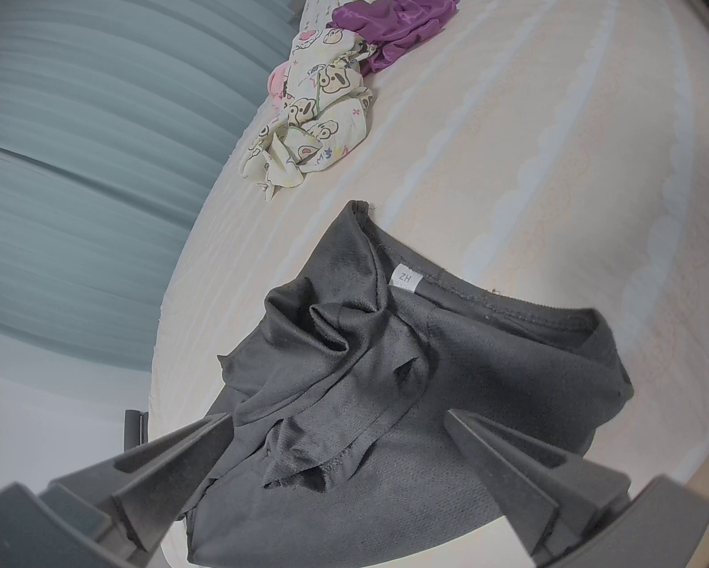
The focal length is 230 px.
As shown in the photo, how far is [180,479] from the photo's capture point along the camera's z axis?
0.147 feet

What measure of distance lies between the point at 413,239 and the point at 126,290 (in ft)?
6.900

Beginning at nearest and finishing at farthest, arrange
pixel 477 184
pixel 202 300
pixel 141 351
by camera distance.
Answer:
1. pixel 477 184
2. pixel 202 300
3. pixel 141 351

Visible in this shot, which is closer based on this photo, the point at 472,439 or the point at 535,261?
the point at 472,439

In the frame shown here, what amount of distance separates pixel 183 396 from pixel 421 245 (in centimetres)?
54.6

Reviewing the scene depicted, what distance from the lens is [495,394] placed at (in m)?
0.086

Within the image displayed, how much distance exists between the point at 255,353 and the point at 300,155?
0.798ft

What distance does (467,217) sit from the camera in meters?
0.130

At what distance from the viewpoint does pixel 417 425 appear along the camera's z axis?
10.1cm

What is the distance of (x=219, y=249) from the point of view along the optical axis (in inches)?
18.44

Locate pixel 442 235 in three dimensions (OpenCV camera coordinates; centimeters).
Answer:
(5.4, -3.0, 13.8)

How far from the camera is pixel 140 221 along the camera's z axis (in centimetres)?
112.6

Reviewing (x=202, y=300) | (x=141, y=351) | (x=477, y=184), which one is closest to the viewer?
(x=477, y=184)

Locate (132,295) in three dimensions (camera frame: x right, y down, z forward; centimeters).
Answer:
(-171.9, 6.0, 133.6)

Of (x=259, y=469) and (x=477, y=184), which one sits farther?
(x=259, y=469)

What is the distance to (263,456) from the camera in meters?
0.160

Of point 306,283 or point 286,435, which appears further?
point 306,283

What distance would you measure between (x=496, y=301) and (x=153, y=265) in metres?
1.950

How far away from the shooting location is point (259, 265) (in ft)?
0.949

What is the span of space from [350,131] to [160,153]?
1.500 m

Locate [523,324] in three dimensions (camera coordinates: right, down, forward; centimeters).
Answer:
(7.5, 1.7, 9.0)

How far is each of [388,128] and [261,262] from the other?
214 mm

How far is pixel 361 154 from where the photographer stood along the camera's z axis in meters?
0.219
